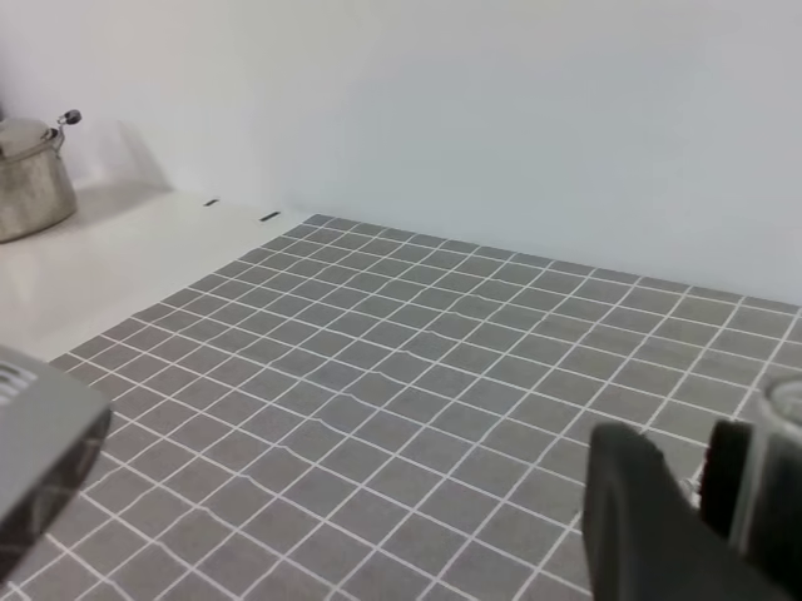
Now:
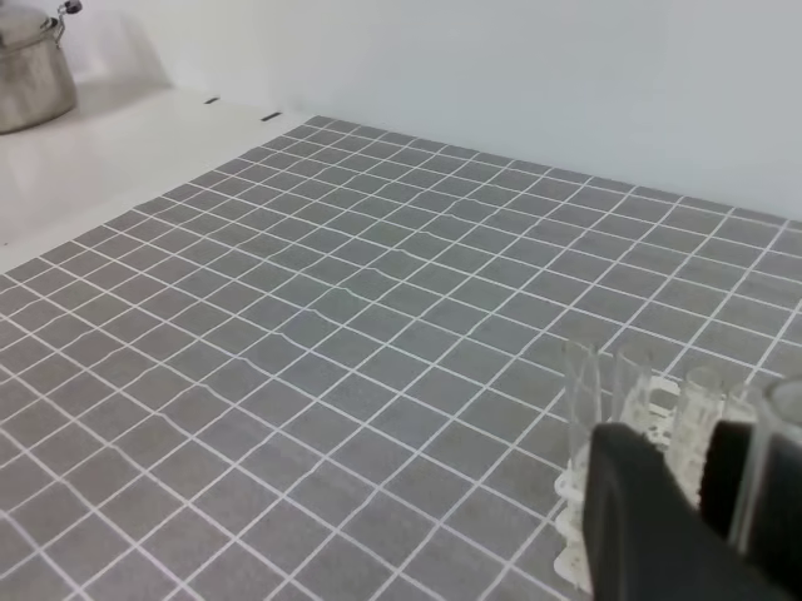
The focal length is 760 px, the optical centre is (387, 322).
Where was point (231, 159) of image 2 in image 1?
[230, 262]
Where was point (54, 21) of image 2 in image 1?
[54, 132]
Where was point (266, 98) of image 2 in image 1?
[264, 198]
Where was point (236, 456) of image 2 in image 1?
[239, 589]
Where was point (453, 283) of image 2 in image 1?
[461, 385]
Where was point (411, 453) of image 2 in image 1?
[429, 581]
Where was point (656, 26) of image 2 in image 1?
[651, 122]
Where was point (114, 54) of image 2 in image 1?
[114, 160]
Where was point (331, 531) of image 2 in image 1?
out of view
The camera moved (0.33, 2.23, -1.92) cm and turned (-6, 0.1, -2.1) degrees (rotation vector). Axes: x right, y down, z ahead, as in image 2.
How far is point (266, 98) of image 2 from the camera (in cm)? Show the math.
Match in image 1: (264, 198)
Lens distortion: small
Corrected for the turn = (264, 198) rotated by (6, -0.1, 2.1) degrees = (266, 110)
Disparity in y = 110 − 98 = 12 px
Pixels from centre = 110 − 322 = -212 px
Depth = (focal length × move down − pixels from centre × move ahead) ÷ disparity = (760 × 2.23 − (-212) × (-1.92)) ÷ 12 = (1694.8 − 407.04) ÷ 12 = 1287.76 ÷ 12 = 107.3 cm
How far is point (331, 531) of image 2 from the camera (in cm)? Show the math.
Match in image 1: out of view, so can't triangulate
Estimated depth ≈ 44.6 cm
